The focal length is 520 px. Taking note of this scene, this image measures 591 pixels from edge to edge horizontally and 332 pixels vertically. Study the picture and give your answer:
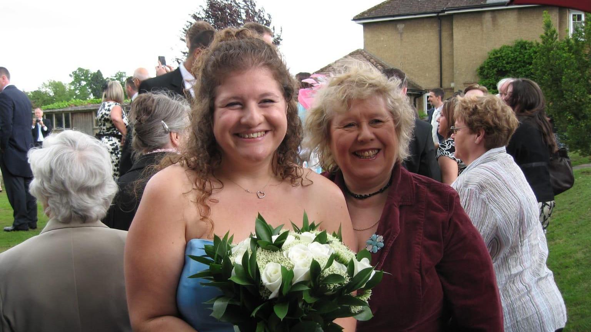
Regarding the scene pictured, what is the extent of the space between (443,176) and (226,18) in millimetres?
20170

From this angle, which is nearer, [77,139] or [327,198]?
[327,198]

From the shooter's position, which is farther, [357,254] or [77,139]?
[77,139]

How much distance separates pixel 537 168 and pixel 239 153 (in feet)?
14.0

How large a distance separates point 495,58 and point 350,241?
30893mm

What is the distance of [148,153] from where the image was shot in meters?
3.95

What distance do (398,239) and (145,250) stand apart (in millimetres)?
1226

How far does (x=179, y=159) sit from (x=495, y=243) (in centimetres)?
206

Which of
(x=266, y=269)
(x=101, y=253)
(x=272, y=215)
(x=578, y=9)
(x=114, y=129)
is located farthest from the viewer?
(x=114, y=129)

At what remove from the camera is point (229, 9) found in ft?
79.9

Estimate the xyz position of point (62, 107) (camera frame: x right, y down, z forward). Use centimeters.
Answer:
(-1606, -403, 3575)

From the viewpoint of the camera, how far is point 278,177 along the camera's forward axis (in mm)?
2564

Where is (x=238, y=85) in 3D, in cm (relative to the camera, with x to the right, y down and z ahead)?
(-25, -35, 229)

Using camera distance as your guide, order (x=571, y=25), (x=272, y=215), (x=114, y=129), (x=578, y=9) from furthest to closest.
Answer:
(x=571, y=25) → (x=114, y=129) → (x=578, y=9) → (x=272, y=215)

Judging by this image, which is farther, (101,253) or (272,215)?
(101,253)

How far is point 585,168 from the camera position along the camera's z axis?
575 inches

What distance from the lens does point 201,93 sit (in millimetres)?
2396

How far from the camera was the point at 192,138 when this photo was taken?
2447 millimetres

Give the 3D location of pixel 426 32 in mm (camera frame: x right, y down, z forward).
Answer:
(8145, -8337, 32281)

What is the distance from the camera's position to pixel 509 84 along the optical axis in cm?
603

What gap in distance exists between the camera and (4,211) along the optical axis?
39.9 feet

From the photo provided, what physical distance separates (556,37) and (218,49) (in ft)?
22.5

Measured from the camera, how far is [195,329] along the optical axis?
2160 millimetres
